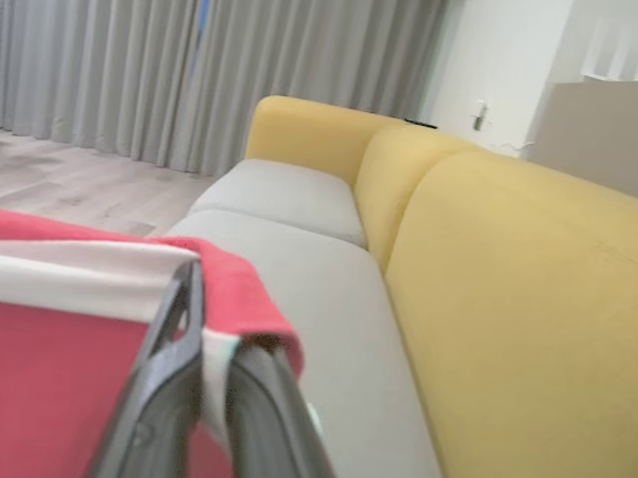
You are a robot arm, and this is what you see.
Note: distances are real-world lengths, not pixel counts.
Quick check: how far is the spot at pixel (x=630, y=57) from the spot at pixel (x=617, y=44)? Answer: The spot at pixel (x=630, y=57) and the spot at pixel (x=617, y=44) are 0.05 m apart.
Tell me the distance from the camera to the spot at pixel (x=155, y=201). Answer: In this image, the depth of the spot at pixel (x=155, y=201) is roughly 2.65 m.
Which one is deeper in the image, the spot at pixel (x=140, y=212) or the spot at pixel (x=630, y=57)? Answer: Ranking the spot at pixel (x=630, y=57) and the spot at pixel (x=140, y=212) by depth, the farther comes out as the spot at pixel (x=140, y=212).
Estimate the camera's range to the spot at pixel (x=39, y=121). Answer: The camera sees the spot at pixel (x=39, y=121) at a depth of 3.44 m.
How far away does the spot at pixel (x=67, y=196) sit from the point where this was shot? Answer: The depth at the spot at pixel (x=67, y=196) is 2.38 m.
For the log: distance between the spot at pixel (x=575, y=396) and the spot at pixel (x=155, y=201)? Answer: Measured in 3D, the distance from the spot at pixel (x=575, y=396) to the spot at pixel (x=155, y=201) is 2.41 m.
